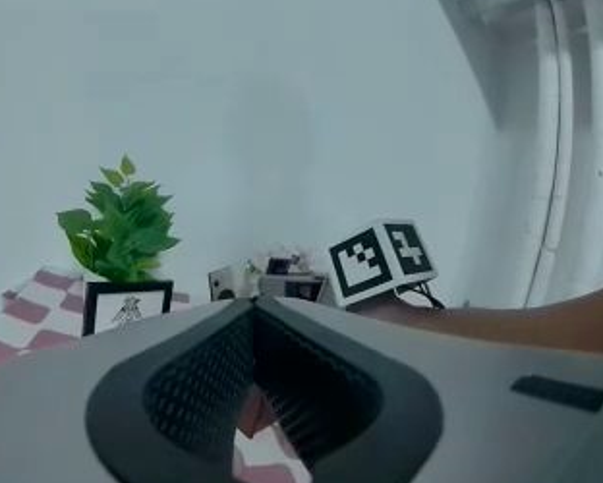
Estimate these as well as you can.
additional distance pixel [433, 190] beyond pixel [327, 366] (m) = 0.92
pixel [285, 157] camera distance (m) = 0.72
pixel [47, 381] depth estimate (m) = 0.05
pixel [489, 238] depth beyond pixel [122, 186] (m) = 0.72
range to pixel [372, 45] (m) = 0.75
est. distance pixel [327, 366] to pixel [122, 186] (m) = 0.57
estimated 3D distance, pixel [489, 238] to pixel [47, 381] (m) = 1.47
pixel [285, 157] to pixel [433, 190] straight line (m) = 0.59
